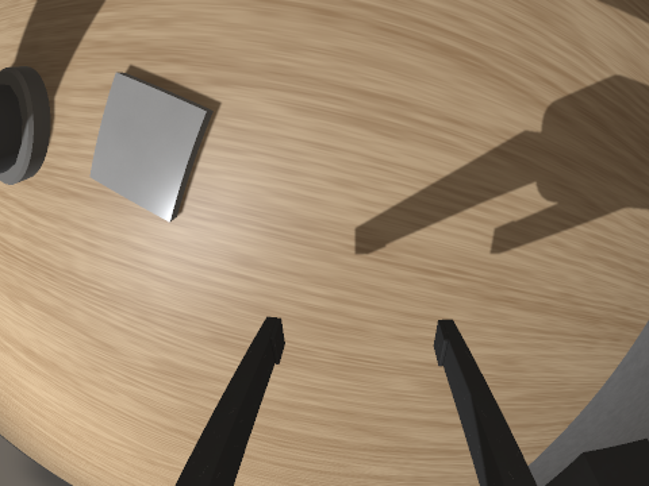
* **3D dist the point at (116, 261) to the tile at (148, 143) (meters):** 0.096
* **the tile at (148, 143) camera depth (meters):** 0.163
* **viewer distance to the point at (636, 316) (meters):** 0.190
* **farther from camera (the point at (116, 261) vs the point at (534, 101)):** point at (116, 261)
* **measured depth of the point at (480, 72) (meters):** 0.141
* **the point at (162, 324) camera range (meters):** 0.226
